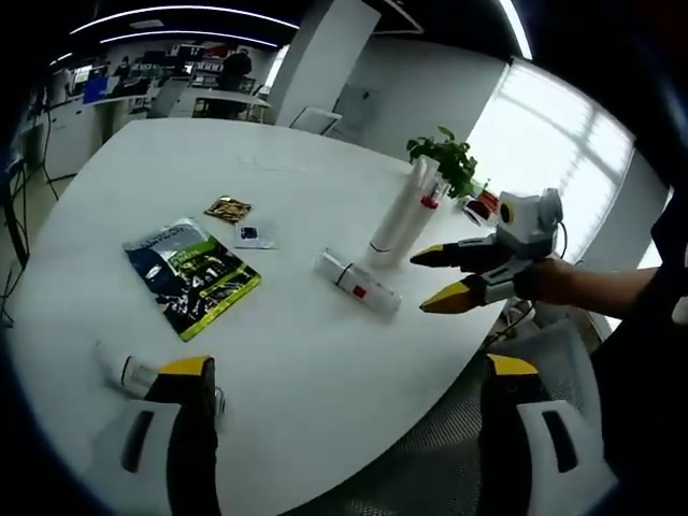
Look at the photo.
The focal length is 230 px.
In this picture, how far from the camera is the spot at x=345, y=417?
16.9 cm

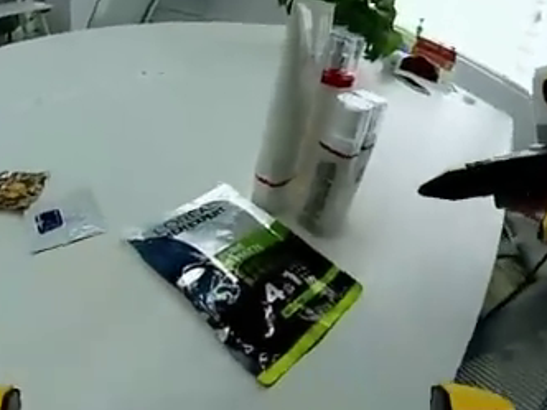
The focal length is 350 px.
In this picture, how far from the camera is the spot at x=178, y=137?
40.2 cm

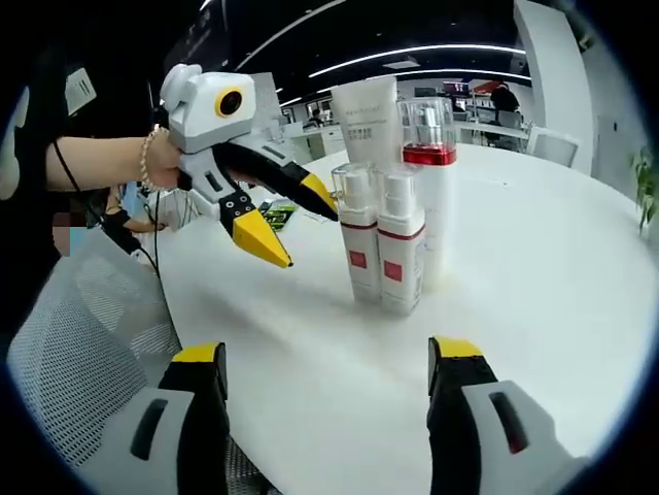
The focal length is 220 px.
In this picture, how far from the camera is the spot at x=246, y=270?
28.7 cm

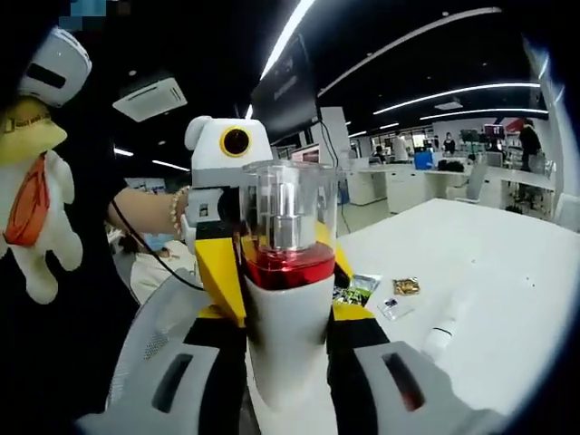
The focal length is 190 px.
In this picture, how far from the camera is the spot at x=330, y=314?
8.7 cm

